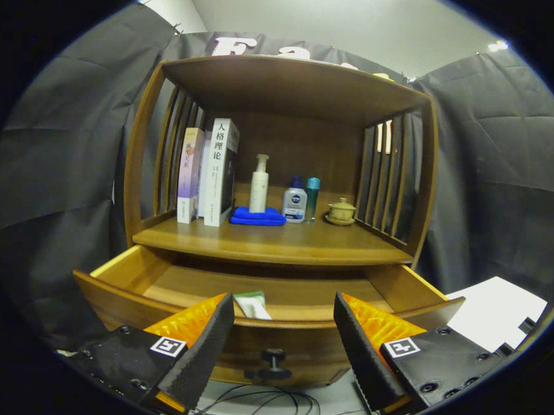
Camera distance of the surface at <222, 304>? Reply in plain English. Maybe 4.7 inches.
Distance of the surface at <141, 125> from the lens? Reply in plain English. It's roughly 10.6 inches from the lens.
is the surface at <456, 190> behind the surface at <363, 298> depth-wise yes
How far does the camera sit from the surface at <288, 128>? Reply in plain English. Depth: 24.0 inches.
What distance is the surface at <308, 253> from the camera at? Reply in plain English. It's about 12.9 inches away.
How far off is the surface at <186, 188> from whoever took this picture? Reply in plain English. Looks like 16.4 inches.
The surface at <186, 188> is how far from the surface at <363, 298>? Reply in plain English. Just about 18.0 inches.
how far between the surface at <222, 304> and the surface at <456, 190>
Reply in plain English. I get 49.3 inches.
